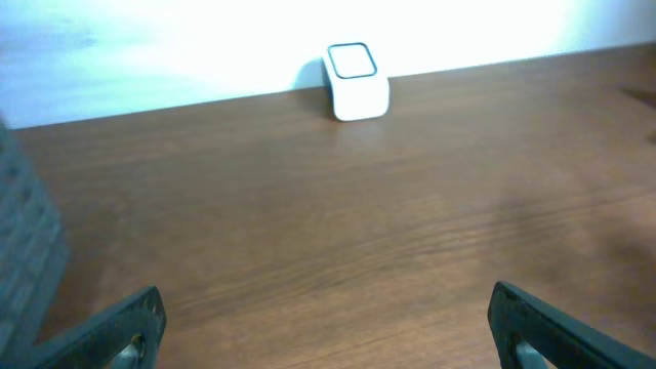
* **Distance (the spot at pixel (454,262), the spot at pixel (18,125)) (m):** 0.710
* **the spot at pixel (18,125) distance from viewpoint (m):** 0.555
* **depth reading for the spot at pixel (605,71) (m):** 0.700
